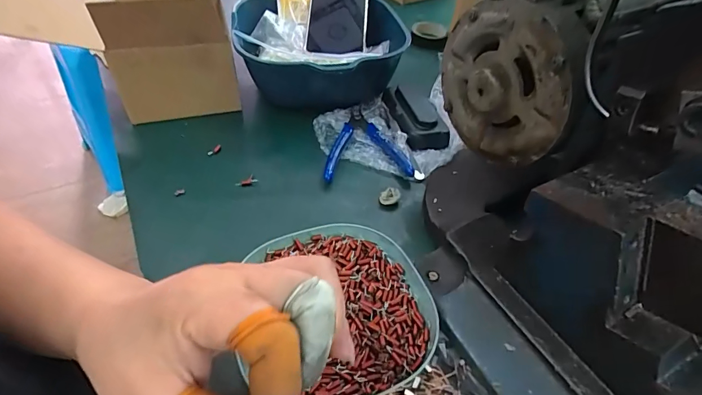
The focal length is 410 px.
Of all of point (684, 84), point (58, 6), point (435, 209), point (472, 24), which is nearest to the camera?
point (684, 84)

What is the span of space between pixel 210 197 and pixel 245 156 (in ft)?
0.220

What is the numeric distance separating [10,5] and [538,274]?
0.525 metres

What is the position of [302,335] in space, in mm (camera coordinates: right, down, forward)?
(-19, 54, 159)

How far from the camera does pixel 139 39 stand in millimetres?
402

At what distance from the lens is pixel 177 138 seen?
0.444 meters

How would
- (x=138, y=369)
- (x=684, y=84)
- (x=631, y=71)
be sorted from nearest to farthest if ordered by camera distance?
(x=138, y=369)
(x=684, y=84)
(x=631, y=71)

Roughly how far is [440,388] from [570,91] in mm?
209

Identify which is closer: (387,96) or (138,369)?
(138,369)

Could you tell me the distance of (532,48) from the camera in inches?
10.66

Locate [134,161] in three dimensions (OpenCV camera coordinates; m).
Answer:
(-0.224, -0.037, 0.420)

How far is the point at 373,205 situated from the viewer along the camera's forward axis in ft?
1.254

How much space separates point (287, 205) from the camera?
38.7 cm

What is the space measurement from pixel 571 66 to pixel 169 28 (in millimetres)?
355

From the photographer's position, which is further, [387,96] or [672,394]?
[387,96]

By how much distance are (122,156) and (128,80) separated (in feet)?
0.270

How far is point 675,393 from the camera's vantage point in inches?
7.91

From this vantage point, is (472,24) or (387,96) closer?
(472,24)

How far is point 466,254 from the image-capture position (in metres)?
0.302

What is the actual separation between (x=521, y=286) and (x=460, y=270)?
0.043 m

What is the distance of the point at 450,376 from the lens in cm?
27.1

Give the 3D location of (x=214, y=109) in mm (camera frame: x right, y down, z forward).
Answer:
(-160, -103, 476)

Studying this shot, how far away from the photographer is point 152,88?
0.452m
